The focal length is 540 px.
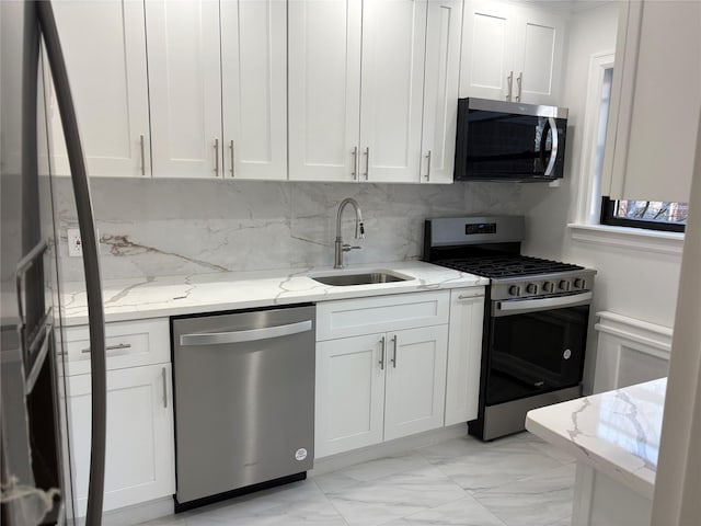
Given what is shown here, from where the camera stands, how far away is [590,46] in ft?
10.4

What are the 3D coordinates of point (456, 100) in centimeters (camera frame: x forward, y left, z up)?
(291, -57, 88)

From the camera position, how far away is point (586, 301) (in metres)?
3.16

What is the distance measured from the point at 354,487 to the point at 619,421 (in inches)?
64.7

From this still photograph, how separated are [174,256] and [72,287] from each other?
18.9 inches

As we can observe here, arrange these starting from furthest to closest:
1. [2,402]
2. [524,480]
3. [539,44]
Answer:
[539,44] > [524,480] > [2,402]

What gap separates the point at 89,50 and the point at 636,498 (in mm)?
2241

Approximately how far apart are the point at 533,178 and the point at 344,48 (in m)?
1.39

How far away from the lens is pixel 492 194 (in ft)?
11.8

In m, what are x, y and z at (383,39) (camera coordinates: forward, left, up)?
(2.64, -0.16, 1.09)

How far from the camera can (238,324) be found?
2195mm

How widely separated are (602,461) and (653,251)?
7.38 feet

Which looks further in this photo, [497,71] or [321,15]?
[497,71]

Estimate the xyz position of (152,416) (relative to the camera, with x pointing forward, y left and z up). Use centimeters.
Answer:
(211, 77, -60)

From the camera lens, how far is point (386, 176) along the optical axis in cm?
277

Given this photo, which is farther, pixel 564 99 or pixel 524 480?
pixel 564 99

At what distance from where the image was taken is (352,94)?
2602 millimetres

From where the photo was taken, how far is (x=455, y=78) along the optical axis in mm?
2885

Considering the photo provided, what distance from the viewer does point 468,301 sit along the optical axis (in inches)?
111

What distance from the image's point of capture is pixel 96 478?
92 cm

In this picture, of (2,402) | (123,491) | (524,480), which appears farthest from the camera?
(524,480)

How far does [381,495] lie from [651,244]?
1.95m

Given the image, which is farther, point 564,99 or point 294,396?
point 564,99
